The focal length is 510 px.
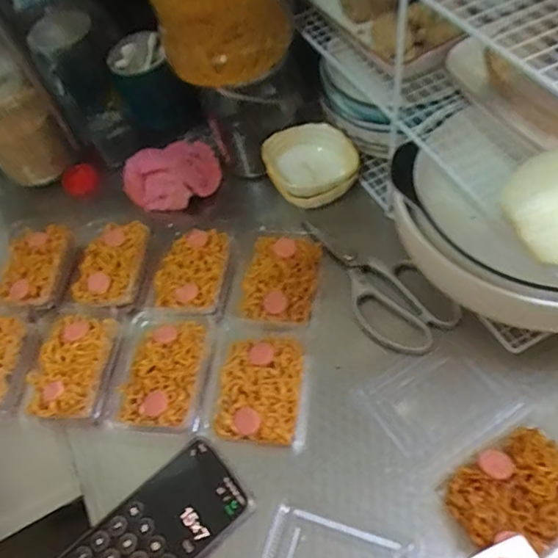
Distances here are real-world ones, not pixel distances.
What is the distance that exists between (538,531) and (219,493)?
9.30 inches

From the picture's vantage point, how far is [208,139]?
2.072 ft

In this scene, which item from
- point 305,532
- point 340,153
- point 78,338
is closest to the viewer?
point 305,532

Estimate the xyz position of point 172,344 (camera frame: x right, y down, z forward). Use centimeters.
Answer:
(-9.9, 6.1, 47.2)

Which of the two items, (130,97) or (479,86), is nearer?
(479,86)

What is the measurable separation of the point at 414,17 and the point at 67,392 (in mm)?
460

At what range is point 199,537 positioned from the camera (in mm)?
395

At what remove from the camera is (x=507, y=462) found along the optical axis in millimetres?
381

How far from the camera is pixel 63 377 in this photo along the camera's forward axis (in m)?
0.47

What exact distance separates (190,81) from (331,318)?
0.27 m

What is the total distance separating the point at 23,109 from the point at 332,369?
0.47 m

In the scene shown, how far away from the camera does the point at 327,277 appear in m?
0.50

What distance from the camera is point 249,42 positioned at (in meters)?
0.46

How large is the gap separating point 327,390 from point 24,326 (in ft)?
1.04

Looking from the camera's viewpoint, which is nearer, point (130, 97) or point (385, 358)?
point (385, 358)

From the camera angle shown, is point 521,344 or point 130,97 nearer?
point 521,344

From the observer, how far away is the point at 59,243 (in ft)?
1.84

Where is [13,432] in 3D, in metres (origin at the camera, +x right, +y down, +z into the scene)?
(-0.262, 0.152, 0.501)

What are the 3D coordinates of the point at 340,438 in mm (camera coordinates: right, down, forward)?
(52, 135, 430)

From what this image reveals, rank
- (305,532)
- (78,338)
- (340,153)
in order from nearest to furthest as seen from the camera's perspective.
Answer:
(305,532) → (78,338) → (340,153)

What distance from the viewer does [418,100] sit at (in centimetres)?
46.3

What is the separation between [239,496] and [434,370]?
19.8cm

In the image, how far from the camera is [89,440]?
48.4 cm
